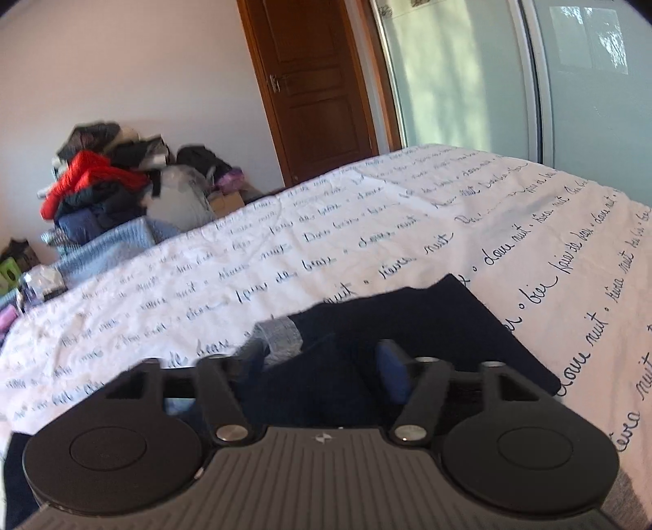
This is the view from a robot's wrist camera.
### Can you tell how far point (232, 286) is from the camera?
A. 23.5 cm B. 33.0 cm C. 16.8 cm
B

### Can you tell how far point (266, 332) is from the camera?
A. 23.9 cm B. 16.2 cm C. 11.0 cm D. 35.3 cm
A

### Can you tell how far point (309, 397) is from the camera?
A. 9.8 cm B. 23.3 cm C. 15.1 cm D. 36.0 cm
C

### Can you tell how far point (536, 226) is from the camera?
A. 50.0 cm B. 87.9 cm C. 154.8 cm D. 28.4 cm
D

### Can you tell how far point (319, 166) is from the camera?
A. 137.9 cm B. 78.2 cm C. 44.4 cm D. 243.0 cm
D

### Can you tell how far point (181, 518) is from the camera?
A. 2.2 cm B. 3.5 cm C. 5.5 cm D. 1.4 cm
B

